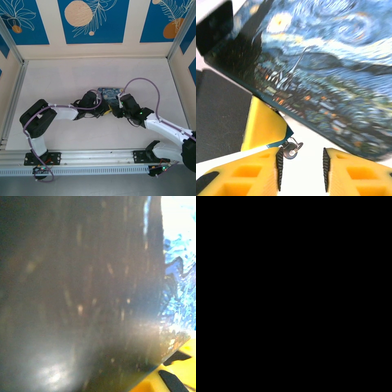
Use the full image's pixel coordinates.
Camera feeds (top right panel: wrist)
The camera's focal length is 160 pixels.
How far is the spot at (x=222, y=8) to the tiny bluish padlock at (x=286, y=135) (mm)? A rough figure will do. Answer: Measured in 3D, the distance from the spot at (x=222, y=8) to the tiny bluish padlock at (x=286, y=135) is 107 mm.
The spot at (x=196, y=49) is how far from the camera (mm)? A rough figure will do. Answer: The spot at (x=196, y=49) lies at roughly 125 mm from the camera.
Find the distance between the spot at (x=276, y=119) and the spot at (x=251, y=118). In mm, please. A rough figure will do. Answer: The estimated distance from the spot at (x=251, y=118) to the spot at (x=276, y=119) is 22 mm.
Tell me how far into the scene the tiny bluish padlock at (x=286, y=135) sits, measured from the camera. In mm, please. A rough figure will do. Answer: Along the camera's viewing axis, the tiny bluish padlock at (x=286, y=135) is 130 mm out.
Determine the distance from the spot at (x=256, y=131) to the spot at (x=274, y=105). In mm, please. A rough figure will do. Answer: The distance separating the spot at (x=256, y=131) and the spot at (x=274, y=105) is roughly 21 mm.
distance from camera to the spot at (x=251, y=118) (mm)? A rough figure will do. Answer: The estimated depth of the spot at (x=251, y=118) from the camera is 100 mm.
Could you estimate how far the spot at (x=222, y=8) is from the camera (mm)? A rough figure will do. Answer: The range from the camera to the spot at (x=222, y=8) is 119 mm.
